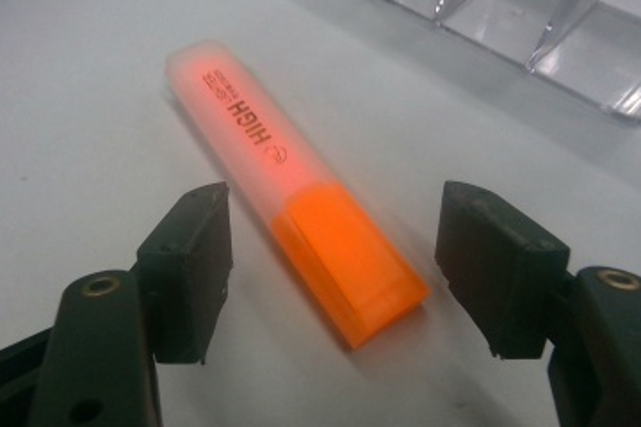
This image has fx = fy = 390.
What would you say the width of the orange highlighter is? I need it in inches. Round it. 1
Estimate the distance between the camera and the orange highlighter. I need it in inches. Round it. 4
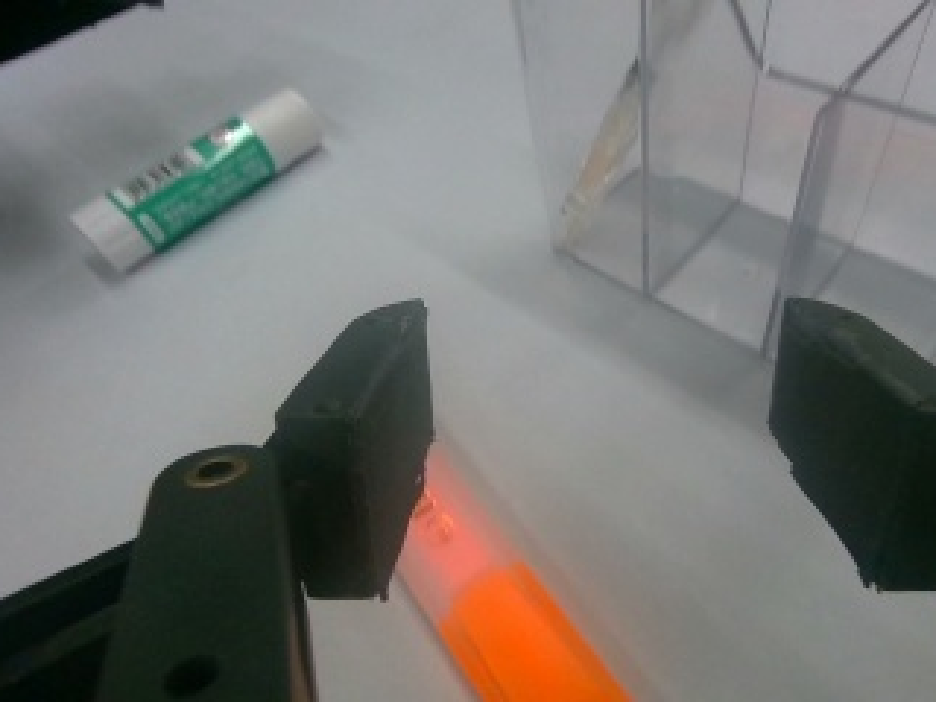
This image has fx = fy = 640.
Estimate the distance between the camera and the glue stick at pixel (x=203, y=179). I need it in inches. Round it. 9
